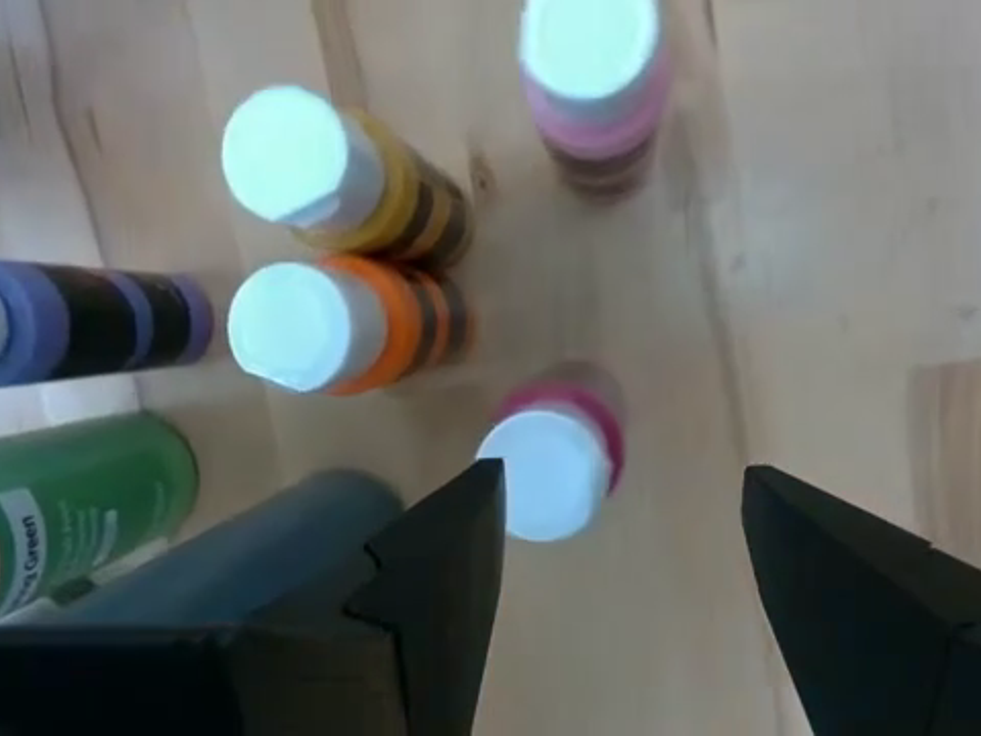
Suppose both were swapped for identical balls at the same spots. Which ball would appear larger, the pink paint bottle seen at 593,54 or the purple bottle seen at 99,319?
[1] the pink paint bottle [2] the purple bottle
1
If you cropped inward from the right edge of this photo, which would be cut off first, the purple bottle seen at 99,319 or the pink paint bottle seen at 593,54?
[1] the purple bottle [2] the pink paint bottle
2
If someone at the camera is told to take the rightmost of the two, which do they pick, the pink paint bottle seen at 593,54 or the purple bottle seen at 99,319?
[1] the pink paint bottle [2] the purple bottle
1
Is the sign of range_to(the purple bottle seen at 99,319) minus range_to(the pink paint bottle seen at 593,54) negative or positive?
[1] negative [2] positive
2
To crop the pink paint bottle seen at 593,54 out of the photo while keeping the purple bottle seen at 99,319, which edge should you trim from: top or bottom?
[1] bottom [2] top
2
